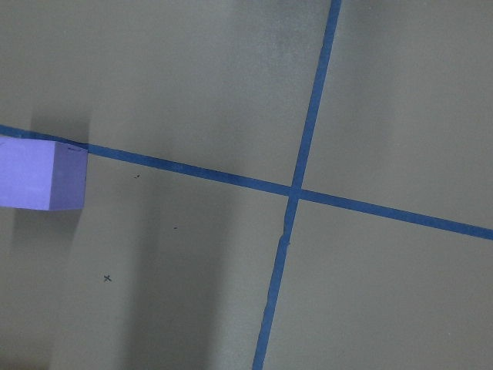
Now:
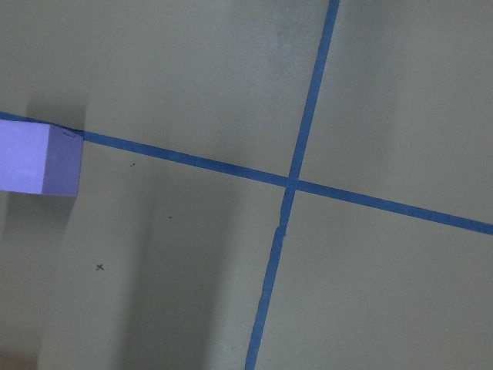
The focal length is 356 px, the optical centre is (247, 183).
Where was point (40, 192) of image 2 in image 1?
[47, 208]
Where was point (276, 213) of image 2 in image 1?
[280, 222]
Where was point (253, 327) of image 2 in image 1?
[258, 335]
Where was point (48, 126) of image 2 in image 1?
[54, 143]
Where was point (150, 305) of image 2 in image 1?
[157, 315]
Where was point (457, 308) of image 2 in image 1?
[458, 313]
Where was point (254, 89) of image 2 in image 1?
[256, 99]
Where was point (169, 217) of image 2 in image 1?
[174, 228]
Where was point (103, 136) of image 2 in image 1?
[107, 148]
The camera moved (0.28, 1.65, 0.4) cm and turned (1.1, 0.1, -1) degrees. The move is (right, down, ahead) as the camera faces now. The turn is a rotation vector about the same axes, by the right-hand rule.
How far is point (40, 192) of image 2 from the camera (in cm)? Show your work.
In image 1: (47, 208)
Lens distortion: small
Corrected for the turn = (47, 208) rotated by (-1.1, -0.1, 1) degrees = (45, 211)
Shift in y = 211 − 192 = 19 px
Pixels from centre = 211 − 183 = 28 px
Depth = (focal length × move down − pixels from centre × move ahead) ÷ shift = (356 × 1.65 − 28 × 0.4) ÷ 19 = (587.4 − 11.2) ÷ 19 = 576.2 ÷ 19 = 30.3 cm
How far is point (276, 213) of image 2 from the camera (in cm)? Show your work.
In image 1: (280, 222)
Lens distortion: small
Corrected for the turn = (280, 222) rotated by (-1.1, -0.1, 1) degrees = (279, 229)
Shift in y = 229 − 213 = 16 px
Pixels from centre = 229 − 183 = 46 px
Depth = (focal length × move down − pixels from centre × move ahead) ÷ shift = (356 × 1.65 − 46 × 0.4) ÷ 16 = (587.4 − 18.4) ÷ 16 = 569 ÷ 16 = 35.6 cm
